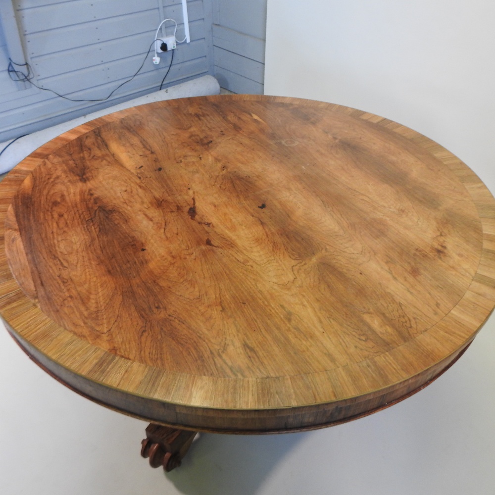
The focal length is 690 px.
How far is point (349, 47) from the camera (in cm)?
316.6
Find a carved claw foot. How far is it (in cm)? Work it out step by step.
Location: (166, 446)
Edge pixels: (141, 449), (192, 442)
Span in the image = sqrt((192 - 141)^2 + (449 - 442)^2) = 51 px
Physical span ≈ 16.0 cm
Depth = focal length * physical span / span in the image = 690 * 16.0 / 51 = 216.5 cm
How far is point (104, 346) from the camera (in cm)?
174.4
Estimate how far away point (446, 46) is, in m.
2.815
